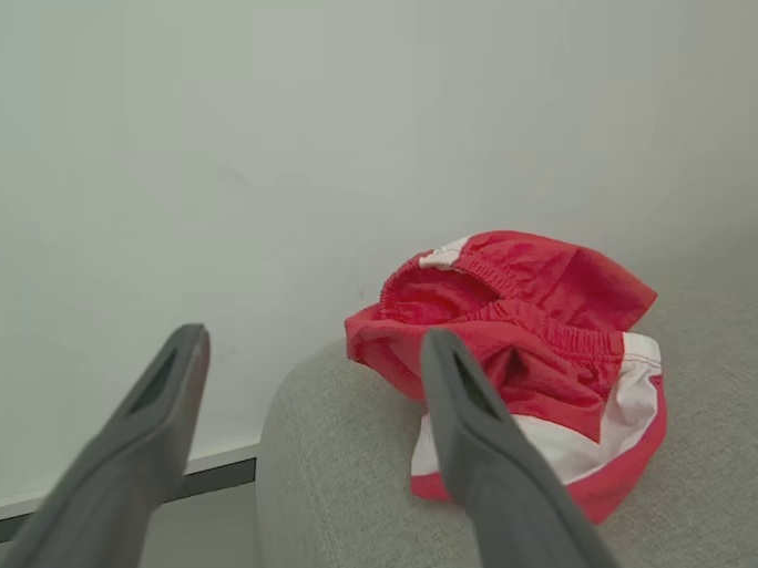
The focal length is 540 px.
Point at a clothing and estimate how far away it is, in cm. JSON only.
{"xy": [542, 306], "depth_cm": 28.8}
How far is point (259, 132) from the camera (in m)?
0.584
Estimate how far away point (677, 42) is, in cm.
62.8
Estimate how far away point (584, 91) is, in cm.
63.4
